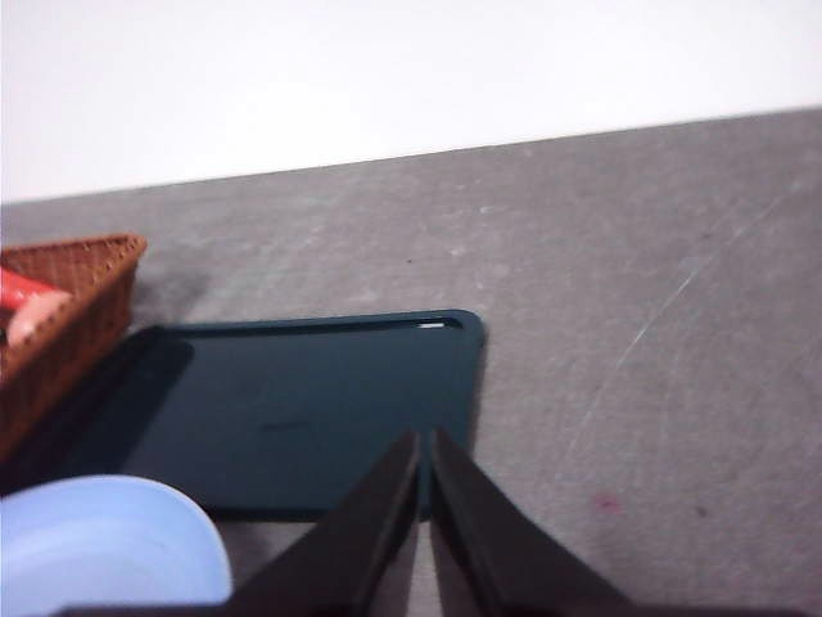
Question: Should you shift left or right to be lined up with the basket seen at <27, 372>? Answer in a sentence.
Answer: The basket seen at <27, 372> lies to the gripper's left.

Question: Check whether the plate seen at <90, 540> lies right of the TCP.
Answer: no

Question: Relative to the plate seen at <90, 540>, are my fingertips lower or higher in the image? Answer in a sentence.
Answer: The fingertips are higher in the image.

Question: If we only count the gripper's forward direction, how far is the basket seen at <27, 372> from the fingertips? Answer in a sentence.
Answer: The remaining forward travel before the fingers are even with the basket seen at <27, 372> is 19.8 cm.

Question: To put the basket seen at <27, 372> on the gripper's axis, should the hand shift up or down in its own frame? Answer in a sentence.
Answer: For pointing at the basket seen at <27, 372>, the required vertical shift in the gripper's frame is down.

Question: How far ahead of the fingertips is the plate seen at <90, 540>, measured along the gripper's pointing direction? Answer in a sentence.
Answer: The gripper's remaining advance to be level with the plate seen at <90, 540> is 11.4 cm.

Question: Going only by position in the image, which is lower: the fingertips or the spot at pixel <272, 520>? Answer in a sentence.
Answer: The spot at pixel <272, 520> is lower in the image.

